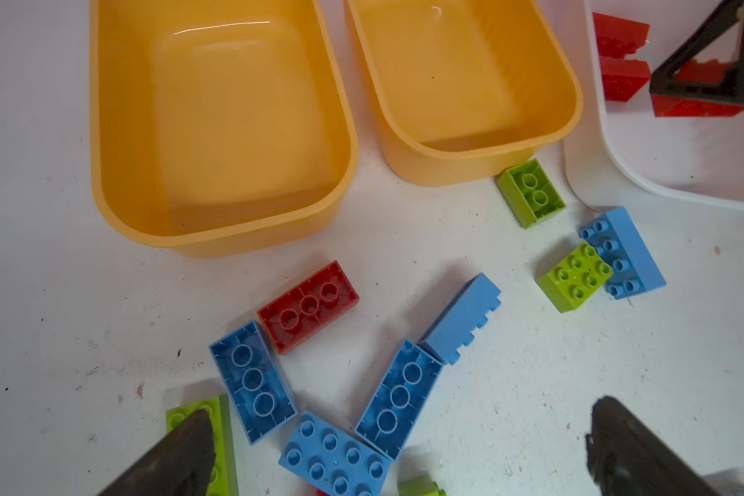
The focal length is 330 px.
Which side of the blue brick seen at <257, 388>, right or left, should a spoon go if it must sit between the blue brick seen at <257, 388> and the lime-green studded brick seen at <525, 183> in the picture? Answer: right
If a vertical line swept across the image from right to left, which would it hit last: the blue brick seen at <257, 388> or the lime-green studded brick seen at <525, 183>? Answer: the blue brick
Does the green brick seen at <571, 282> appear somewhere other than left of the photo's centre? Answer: yes
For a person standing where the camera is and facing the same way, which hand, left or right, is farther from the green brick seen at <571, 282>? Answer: left
